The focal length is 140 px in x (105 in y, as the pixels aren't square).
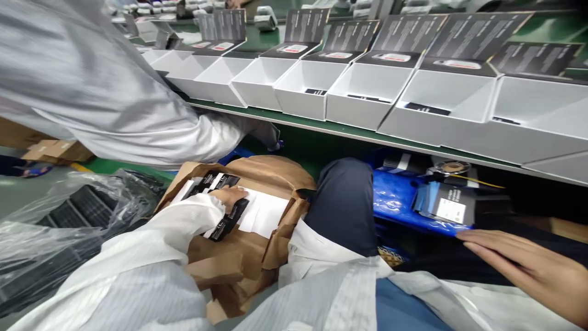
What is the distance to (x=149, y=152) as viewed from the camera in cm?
42.5

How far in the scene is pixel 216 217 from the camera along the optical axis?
33.6cm

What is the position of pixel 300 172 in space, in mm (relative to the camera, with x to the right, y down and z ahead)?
(7, 51, 558)

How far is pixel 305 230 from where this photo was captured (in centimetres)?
36.3

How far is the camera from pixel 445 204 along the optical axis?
0.340 m

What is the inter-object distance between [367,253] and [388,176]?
11.17 inches

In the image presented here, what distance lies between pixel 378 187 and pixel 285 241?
352 mm

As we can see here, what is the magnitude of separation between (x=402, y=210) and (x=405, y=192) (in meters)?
0.066

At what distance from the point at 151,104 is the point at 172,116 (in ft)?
0.172

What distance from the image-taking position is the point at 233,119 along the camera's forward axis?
0.614m

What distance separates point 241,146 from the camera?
101.9 cm

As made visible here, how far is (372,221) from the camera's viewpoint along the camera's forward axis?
34.6 cm

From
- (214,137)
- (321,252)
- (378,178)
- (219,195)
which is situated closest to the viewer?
(321,252)

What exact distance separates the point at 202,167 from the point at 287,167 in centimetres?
30.6

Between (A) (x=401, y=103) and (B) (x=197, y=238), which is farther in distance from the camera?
(B) (x=197, y=238)

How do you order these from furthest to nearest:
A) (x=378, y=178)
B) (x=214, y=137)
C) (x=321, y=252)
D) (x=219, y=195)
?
1. (x=214, y=137)
2. (x=378, y=178)
3. (x=219, y=195)
4. (x=321, y=252)

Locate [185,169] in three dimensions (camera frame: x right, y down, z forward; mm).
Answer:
(-340, 25, 431)

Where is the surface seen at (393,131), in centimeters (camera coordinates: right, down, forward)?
(19.7, -8.5, 29.5)

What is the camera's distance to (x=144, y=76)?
0.316 m

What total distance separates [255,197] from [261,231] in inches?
5.99

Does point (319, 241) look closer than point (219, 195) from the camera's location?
Yes

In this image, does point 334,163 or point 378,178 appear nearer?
point 334,163

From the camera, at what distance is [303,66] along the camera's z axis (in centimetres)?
33.0
